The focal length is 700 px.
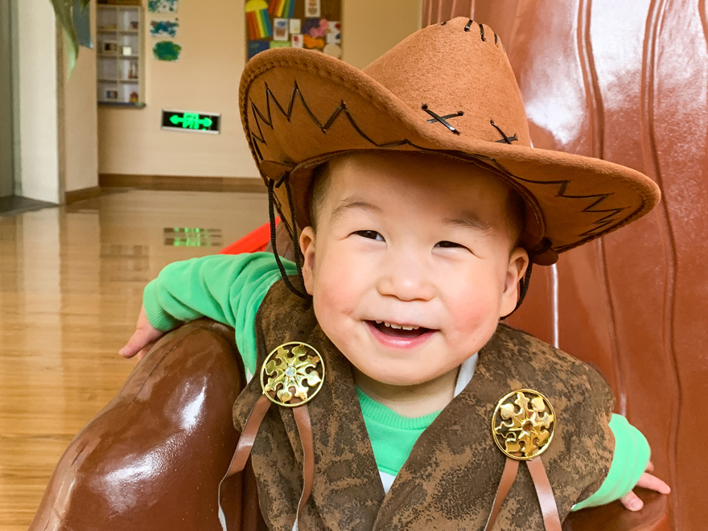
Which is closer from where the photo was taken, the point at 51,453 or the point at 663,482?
the point at 663,482

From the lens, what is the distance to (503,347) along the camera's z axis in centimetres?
74

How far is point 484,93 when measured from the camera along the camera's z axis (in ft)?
1.96

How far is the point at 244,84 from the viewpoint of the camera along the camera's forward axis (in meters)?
0.64

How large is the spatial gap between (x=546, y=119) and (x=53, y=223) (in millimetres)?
3899

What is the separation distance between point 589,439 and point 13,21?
5382 mm

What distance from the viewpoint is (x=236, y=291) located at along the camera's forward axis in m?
0.84

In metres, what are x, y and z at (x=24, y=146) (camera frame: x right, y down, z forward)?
(-2.45, -0.89, 5.24)

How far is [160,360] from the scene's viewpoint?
773 millimetres

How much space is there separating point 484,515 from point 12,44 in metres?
5.39

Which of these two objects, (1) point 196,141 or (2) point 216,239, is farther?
(1) point 196,141

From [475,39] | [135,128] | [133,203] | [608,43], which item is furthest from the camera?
[135,128]

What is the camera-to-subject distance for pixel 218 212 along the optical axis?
4.82m

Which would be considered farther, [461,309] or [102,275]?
[102,275]

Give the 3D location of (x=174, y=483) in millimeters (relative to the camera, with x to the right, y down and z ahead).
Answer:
(-180, 219, 705)

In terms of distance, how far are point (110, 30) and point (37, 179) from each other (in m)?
2.11

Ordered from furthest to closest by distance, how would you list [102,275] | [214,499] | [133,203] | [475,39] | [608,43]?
1. [133,203]
2. [102,275]
3. [608,43]
4. [214,499]
5. [475,39]

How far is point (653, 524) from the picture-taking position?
73 cm

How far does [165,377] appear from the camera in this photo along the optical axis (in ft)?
2.45

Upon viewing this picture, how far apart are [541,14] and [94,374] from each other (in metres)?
1.25

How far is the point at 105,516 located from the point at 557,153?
53cm

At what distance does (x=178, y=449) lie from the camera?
71 centimetres

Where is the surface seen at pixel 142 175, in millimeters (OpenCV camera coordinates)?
(-2120, -901, 7056)
